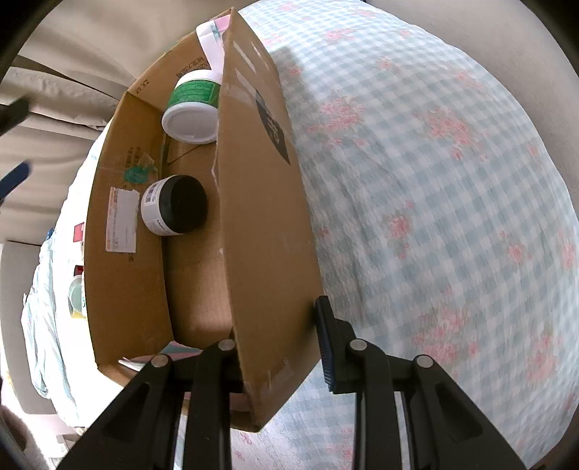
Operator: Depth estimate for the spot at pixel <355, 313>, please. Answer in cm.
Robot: 27
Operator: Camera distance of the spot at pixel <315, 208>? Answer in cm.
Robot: 31
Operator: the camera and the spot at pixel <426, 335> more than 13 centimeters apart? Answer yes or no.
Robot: yes
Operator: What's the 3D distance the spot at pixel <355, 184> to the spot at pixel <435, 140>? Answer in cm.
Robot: 15
